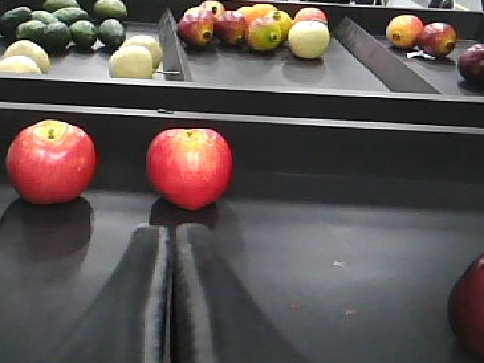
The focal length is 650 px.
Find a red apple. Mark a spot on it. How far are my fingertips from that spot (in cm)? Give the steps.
Where the fingertips would meet: at (171, 274), depth: about 12.0 cm
Red apple: at (190, 160), depth: about 71.1 cm
Ahead = object depth - fingertip depth = 71.1 - 12.0 = 59.1 cm
Right of the fingertips: about 2.1 cm
Down from the fingertips: about 2.5 cm
Distance = sqrt(ahead^2 + right^2 + down^2) = sqrt(59.1^2 + 2.1^2 + 2.5^2) = 59.2 cm
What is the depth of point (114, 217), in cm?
72.3
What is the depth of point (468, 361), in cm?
53.0
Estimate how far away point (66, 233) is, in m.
0.688
